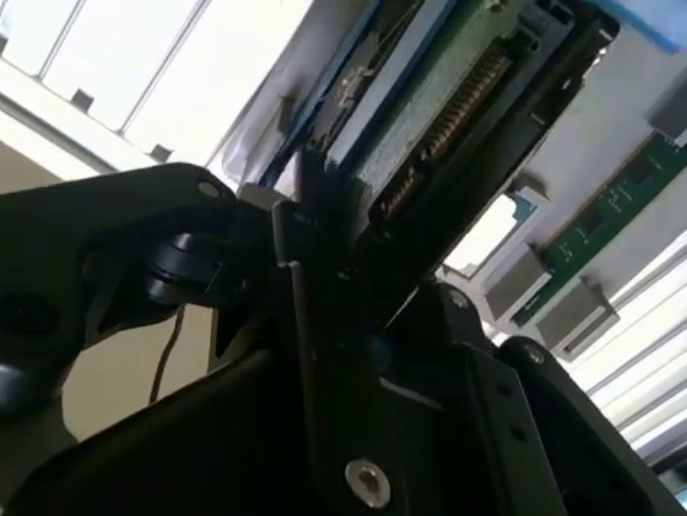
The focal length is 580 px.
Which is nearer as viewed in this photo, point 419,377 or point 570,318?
point 419,377

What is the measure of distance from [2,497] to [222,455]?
0.024m

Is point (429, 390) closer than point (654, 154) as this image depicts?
Yes

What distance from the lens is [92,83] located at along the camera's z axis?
0.248 m

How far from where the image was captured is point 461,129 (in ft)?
0.342

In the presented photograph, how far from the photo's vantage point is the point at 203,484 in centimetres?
6.8

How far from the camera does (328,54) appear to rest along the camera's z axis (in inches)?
9.17

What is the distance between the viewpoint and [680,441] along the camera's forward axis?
0.377 meters

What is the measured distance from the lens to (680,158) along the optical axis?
24.3 cm

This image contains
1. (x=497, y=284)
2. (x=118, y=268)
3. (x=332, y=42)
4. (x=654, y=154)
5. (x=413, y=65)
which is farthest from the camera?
(x=497, y=284)

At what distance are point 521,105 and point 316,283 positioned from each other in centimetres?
4.6

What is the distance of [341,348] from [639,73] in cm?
21.7

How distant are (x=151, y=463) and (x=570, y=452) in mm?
72

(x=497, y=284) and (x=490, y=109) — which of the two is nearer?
(x=490, y=109)

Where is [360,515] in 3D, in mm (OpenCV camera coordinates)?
(2, 29, 65)

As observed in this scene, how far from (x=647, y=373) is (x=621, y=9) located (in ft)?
0.987

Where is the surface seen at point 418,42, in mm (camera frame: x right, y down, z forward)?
(19, -55, 145)

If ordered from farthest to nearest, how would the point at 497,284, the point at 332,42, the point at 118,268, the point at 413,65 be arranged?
the point at 497,284
the point at 332,42
the point at 413,65
the point at 118,268

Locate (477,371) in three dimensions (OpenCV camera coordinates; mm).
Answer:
(23, 19, 100)

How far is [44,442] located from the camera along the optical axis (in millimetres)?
67

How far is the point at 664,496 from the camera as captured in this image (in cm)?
9.5

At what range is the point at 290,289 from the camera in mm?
98

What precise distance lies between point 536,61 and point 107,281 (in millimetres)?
82
